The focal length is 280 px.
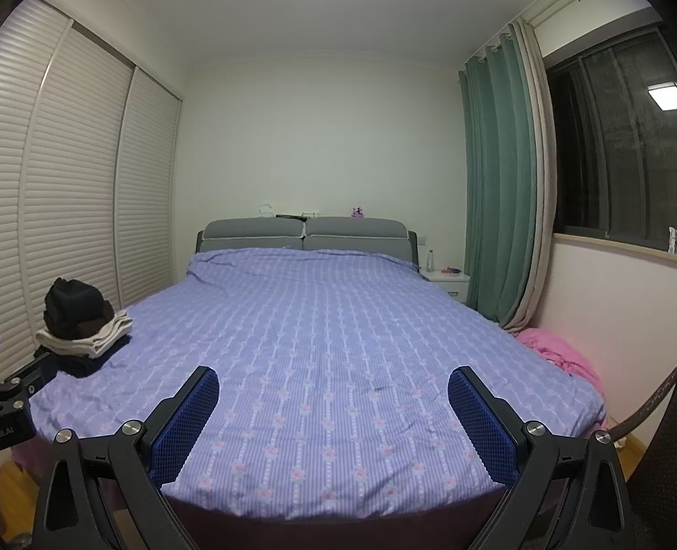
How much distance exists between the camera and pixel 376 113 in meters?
2.388

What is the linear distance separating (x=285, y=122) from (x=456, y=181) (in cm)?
174.8

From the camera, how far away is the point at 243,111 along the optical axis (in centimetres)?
235.5

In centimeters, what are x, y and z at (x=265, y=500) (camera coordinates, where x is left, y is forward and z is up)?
(11.0, 31.6, -34.1)

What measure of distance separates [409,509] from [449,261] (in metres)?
2.582

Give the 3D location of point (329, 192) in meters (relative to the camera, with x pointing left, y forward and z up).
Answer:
(0.082, 2.512, 0.754)

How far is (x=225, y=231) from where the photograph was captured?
7.473ft

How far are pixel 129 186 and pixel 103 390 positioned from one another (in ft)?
6.591

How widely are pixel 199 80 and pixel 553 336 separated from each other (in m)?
3.926

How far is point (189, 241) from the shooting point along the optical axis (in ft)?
8.329

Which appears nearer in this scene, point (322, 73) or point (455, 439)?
point (455, 439)

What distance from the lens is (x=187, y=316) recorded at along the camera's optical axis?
102.2 cm

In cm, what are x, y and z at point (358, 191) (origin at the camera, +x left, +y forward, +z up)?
(-18.2, 251.5, 76.9)

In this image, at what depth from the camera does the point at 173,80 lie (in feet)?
6.635

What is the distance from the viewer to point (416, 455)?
1.358 feet

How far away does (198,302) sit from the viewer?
121.3cm

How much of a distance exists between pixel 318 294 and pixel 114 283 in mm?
1646

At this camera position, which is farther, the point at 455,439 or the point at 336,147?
the point at 336,147

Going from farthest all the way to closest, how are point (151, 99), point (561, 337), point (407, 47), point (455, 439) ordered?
point (407, 47) → point (151, 99) → point (561, 337) → point (455, 439)

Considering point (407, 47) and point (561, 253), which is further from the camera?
point (407, 47)

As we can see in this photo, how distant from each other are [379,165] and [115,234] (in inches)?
92.77

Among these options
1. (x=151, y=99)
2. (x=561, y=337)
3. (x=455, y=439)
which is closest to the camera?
(x=455, y=439)

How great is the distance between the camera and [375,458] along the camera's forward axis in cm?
41.2
